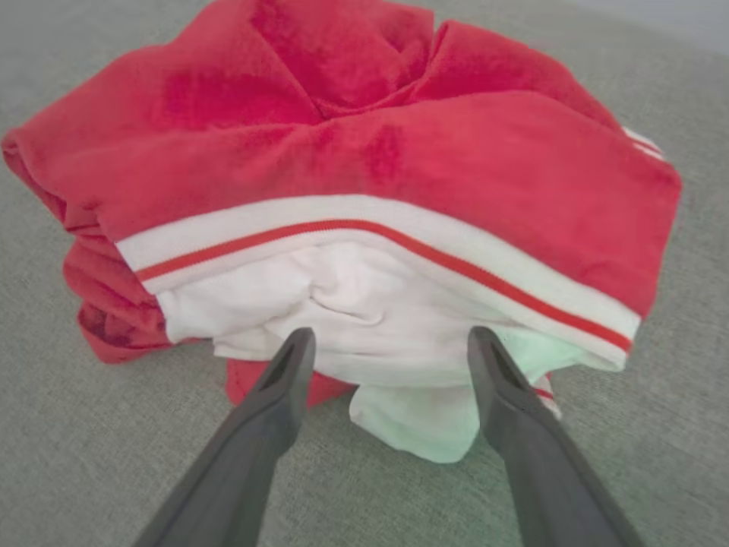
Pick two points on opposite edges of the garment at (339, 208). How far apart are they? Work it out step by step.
Actual size ~ 19.9 cm
Endpoints: (33, 118), (652, 301)
Apparent size = sqrt((652 - 33)**2 + (301 - 118)**2) = 645 px
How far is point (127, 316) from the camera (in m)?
0.135
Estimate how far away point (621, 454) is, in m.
0.131
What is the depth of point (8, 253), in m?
0.190
